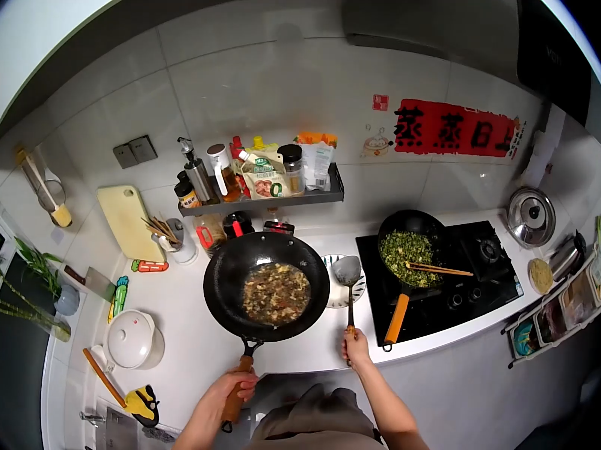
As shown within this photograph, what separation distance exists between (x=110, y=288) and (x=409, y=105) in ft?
4.555

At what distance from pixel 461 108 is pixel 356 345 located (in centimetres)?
80.6

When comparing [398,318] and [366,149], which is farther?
[366,149]

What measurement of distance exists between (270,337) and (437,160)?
77.7 centimetres

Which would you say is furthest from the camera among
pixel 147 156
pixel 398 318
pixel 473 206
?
pixel 473 206

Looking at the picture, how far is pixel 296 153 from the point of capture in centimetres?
57.2

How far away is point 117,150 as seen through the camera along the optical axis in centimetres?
56.9

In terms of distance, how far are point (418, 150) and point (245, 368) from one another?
2.613 feet

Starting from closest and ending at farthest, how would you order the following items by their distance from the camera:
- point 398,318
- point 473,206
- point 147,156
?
point 398,318
point 147,156
point 473,206

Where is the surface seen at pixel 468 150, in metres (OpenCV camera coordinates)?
(0.642, -0.274, 0.670)

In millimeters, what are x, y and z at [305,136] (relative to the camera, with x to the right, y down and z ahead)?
(15, -233, 578)

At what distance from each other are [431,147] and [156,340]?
3.728 ft

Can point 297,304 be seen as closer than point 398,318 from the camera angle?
No

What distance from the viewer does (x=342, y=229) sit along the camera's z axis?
3.454 ft

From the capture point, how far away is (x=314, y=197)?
2.386ft

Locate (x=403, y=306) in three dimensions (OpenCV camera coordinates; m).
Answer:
(0.279, 0.219, 0.552)

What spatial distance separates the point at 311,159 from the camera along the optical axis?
60.6cm

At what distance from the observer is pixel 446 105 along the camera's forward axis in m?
0.563

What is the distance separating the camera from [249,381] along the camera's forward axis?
36.8 cm

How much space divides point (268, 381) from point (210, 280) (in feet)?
2.818

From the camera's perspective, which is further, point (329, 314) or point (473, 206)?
point (473, 206)

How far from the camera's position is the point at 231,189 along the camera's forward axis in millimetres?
676

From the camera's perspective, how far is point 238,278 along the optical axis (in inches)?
24.26
